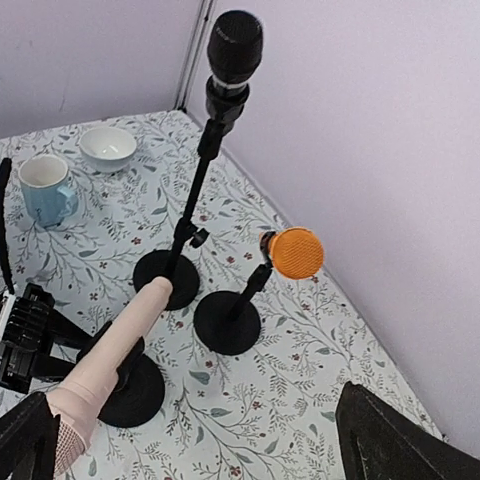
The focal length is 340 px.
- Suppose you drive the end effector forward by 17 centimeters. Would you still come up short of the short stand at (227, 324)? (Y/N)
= Y
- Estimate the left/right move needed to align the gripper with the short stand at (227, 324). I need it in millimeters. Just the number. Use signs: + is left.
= -55
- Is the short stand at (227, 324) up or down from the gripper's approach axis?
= down
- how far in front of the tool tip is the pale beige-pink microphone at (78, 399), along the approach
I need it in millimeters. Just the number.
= 75
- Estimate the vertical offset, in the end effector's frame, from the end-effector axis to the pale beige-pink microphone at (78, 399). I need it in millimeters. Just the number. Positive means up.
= -97
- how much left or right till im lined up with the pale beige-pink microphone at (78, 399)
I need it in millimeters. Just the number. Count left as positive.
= 77
